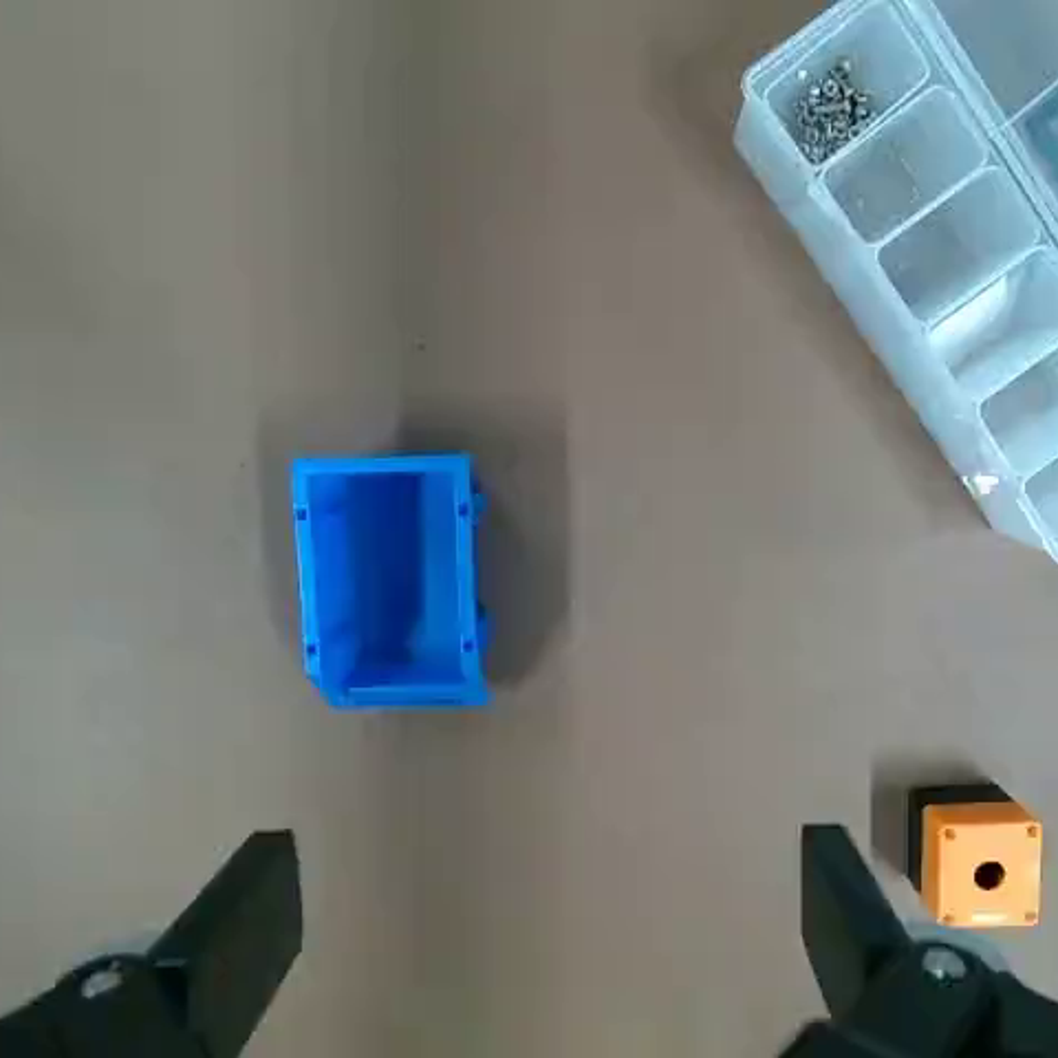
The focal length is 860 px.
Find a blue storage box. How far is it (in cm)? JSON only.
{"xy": [384, 527], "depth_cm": 61.8}
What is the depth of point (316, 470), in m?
0.536
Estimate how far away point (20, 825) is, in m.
0.650
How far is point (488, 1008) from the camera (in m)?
0.668
